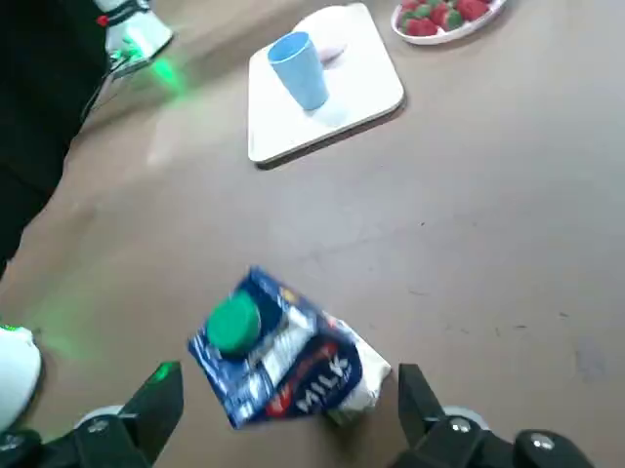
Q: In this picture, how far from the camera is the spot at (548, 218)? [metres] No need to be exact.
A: 0.38
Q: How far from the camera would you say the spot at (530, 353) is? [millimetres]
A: 321
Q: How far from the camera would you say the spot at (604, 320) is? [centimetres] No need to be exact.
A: 31
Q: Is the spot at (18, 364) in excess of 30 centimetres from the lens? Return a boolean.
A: True
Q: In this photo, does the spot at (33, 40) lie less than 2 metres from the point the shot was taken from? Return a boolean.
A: True
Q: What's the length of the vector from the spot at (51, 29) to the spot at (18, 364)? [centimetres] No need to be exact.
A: 90
